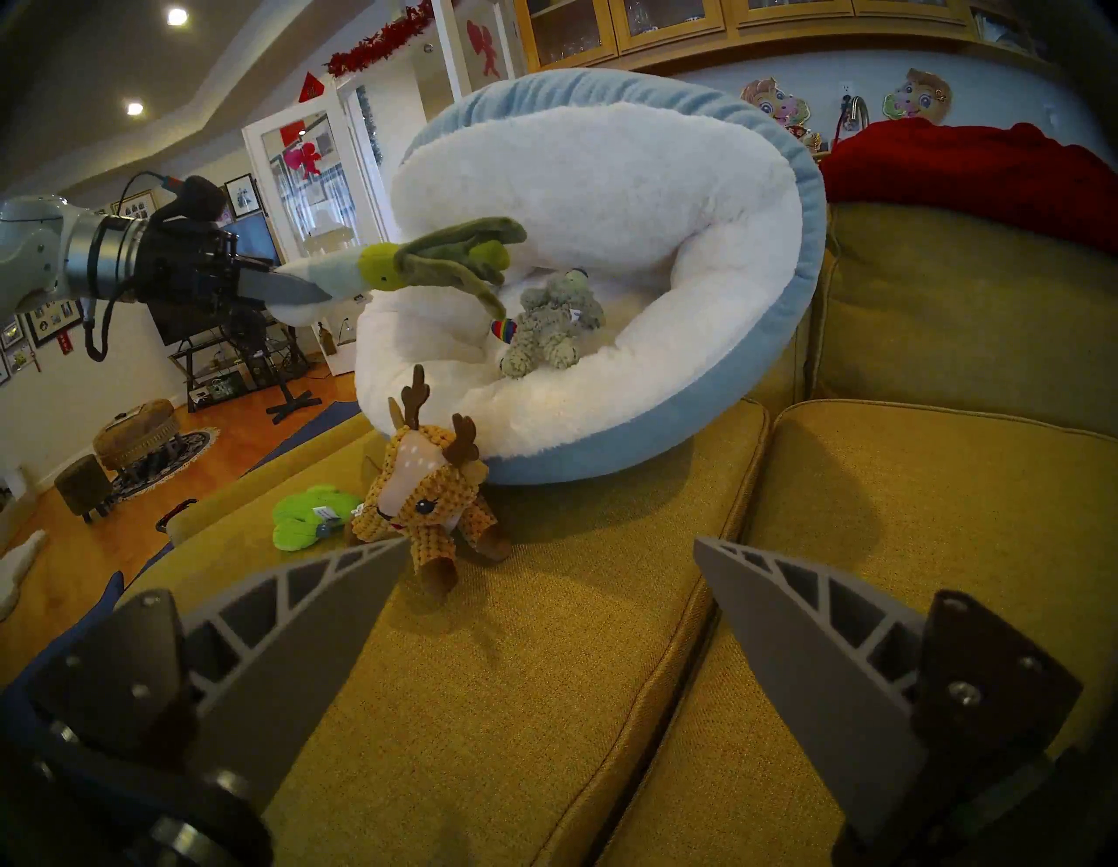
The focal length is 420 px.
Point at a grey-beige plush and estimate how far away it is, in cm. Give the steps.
Position in the image: (554, 329)
Edge pixels: (510, 345), (599, 303)
Span in the image = sqrt((599 - 510)^2 + (345 - 303)^2) = 98 px
True span: about 9.0 cm
Depth = focal length * true span / span in the image = 420 * 9.0 / 98 = 38.6 cm
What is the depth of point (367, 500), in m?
0.354
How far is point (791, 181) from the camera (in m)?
0.247
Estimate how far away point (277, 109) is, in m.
2.862
